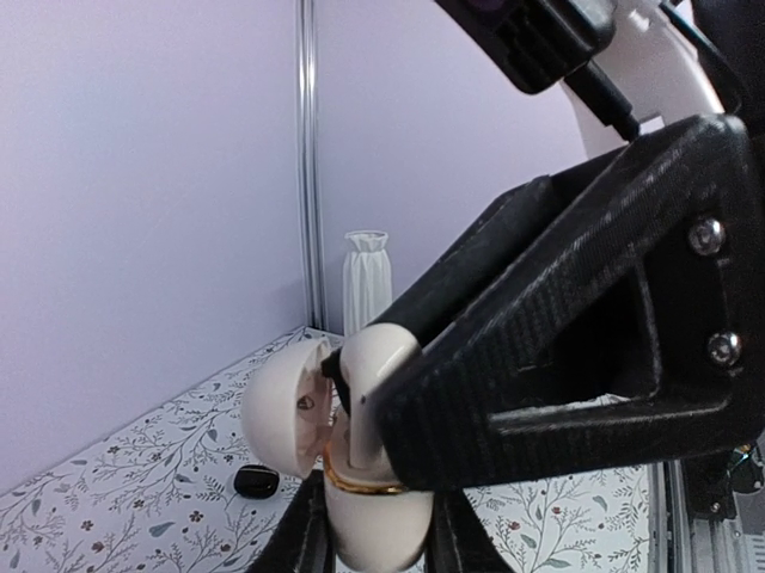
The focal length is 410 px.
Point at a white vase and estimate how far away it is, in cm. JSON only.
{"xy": [367, 285], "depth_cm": 63.5}
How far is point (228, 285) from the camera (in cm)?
69.5
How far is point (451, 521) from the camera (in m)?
0.068
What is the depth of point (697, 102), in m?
0.074
